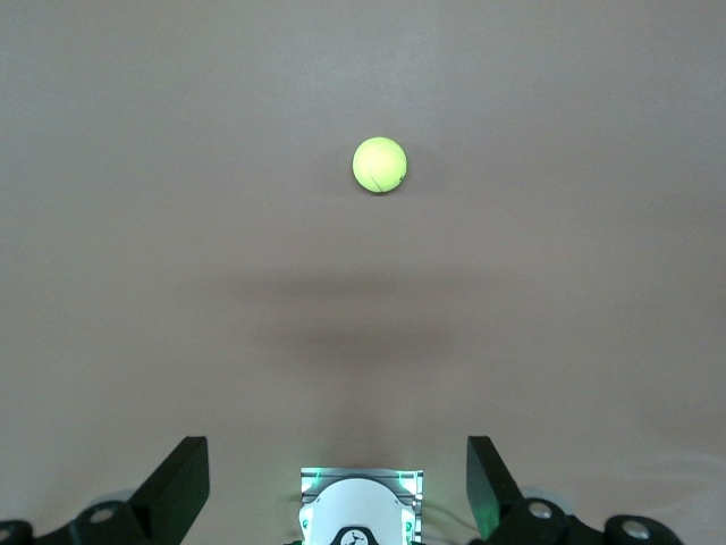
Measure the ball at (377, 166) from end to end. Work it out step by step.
True size ≈ 6.4 cm
Endpoints: (364, 187), (394, 142)
Size in pixels = √((394 - 364)² + (187 - 142)²) = 54 px
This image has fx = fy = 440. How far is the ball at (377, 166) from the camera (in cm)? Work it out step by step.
Distance = focal length × true size / size in pixels = 440 × 6.4 / 54 = 52.1 cm
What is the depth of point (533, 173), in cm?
56.8
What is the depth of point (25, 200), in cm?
58.5
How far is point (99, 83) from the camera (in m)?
0.545
